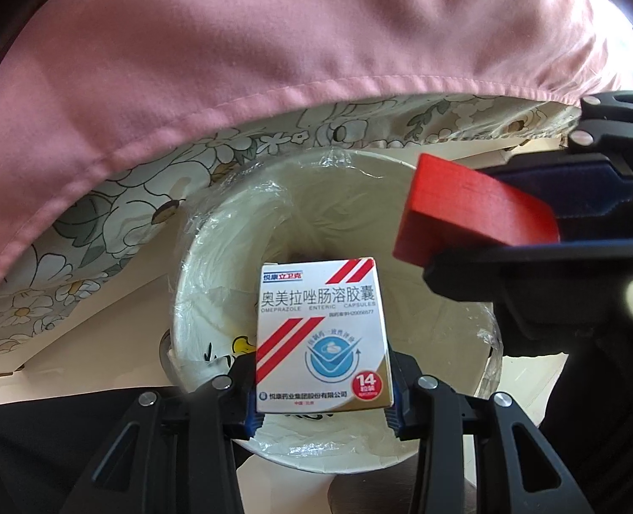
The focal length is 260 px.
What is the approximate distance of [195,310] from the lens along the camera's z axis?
0.168 m

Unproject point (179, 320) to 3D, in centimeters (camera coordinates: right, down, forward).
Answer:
(-9.1, 4.1, 15.0)

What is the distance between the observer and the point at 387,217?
0.260m

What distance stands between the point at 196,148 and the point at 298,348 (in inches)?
4.69

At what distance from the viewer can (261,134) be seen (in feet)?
0.500

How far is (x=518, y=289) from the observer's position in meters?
0.039

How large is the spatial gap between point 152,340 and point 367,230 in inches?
16.99

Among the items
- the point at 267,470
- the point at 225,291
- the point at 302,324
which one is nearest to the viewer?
the point at 302,324

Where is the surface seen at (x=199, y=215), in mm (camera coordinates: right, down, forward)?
(-78, -29, 159)

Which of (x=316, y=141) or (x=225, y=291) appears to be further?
(x=225, y=291)

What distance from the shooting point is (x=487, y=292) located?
0.047 m

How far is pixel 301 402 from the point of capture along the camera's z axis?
70 mm

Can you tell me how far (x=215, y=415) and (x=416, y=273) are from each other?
247 mm

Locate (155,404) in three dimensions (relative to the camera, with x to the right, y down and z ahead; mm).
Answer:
(-52, 46, 61)

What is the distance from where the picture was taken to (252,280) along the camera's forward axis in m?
0.284

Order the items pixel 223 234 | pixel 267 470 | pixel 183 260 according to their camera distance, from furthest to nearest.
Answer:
pixel 267 470 → pixel 223 234 → pixel 183 260

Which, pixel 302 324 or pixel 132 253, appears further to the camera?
pixel 132 253

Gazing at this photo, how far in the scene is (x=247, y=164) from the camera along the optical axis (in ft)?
0.568

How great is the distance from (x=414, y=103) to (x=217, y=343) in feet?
0.801

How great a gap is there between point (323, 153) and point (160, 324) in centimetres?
42.5

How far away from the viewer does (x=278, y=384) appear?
0.242ft

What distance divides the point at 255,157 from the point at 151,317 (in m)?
0.401

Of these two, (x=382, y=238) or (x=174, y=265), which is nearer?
(x=174, y=265)
